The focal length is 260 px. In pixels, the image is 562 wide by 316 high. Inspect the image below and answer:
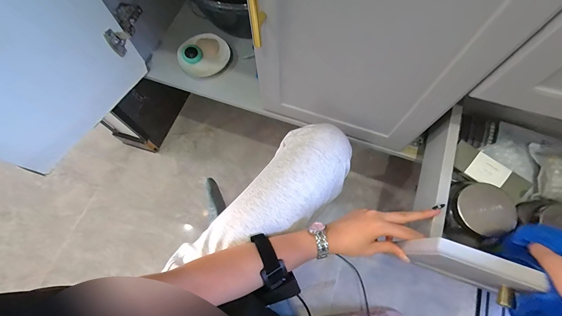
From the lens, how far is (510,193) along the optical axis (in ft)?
1.397

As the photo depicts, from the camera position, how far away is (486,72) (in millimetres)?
322

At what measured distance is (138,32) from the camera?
564 mm

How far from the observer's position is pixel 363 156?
0.874 metres

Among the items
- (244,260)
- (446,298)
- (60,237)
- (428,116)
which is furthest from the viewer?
(60,237)

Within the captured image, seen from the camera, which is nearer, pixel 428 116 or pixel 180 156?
pixel 428 116

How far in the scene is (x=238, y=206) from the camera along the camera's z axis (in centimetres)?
42.9

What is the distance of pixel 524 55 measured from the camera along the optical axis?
0.286 m

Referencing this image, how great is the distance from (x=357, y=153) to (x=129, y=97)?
2.246 ft

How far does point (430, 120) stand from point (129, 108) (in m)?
0.683

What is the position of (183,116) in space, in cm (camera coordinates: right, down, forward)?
(-33.8, -14.3, 91.5)

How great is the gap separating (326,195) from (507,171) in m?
0.296

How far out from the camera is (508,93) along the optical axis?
1.105 feet

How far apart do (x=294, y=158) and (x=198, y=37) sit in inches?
16.45

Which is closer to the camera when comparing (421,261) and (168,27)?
(421,261)

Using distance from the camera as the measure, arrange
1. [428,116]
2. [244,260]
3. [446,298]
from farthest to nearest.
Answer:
[446,298], [428,116], [244,260]

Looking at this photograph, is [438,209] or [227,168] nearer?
[438,209]

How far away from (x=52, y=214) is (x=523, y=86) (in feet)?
3.817

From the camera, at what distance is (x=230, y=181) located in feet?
2.754

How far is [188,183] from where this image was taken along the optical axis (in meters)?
0.851

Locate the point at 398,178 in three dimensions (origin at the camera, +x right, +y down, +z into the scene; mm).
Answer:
(369, 63, 829)

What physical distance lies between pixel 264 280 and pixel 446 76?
367 mm

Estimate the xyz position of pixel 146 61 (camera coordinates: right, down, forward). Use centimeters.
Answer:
(-31.4, -22.6, 61.6)
